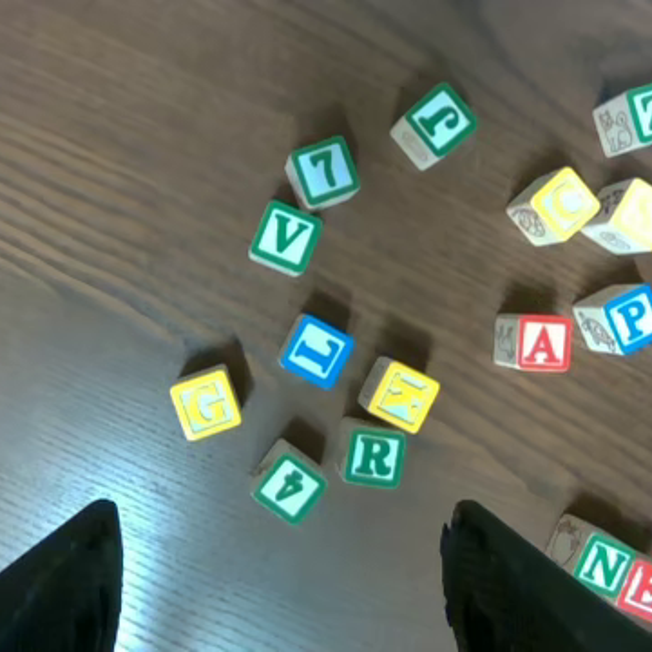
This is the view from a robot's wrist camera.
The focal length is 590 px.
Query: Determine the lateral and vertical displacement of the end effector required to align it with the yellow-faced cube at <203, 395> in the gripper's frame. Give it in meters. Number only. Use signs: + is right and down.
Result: [-0.038, 0.094]
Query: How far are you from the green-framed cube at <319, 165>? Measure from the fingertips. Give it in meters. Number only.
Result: 0.240
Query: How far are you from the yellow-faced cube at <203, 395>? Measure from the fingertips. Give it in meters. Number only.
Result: 0.212
